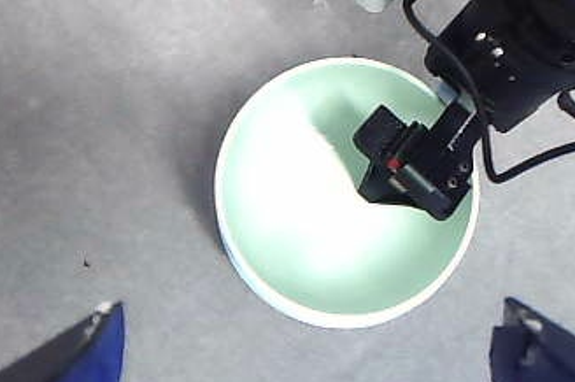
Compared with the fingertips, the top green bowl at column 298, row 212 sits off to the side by 0.7 centimeters to the left.
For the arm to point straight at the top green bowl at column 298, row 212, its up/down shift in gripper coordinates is 12.1 centimeters down.
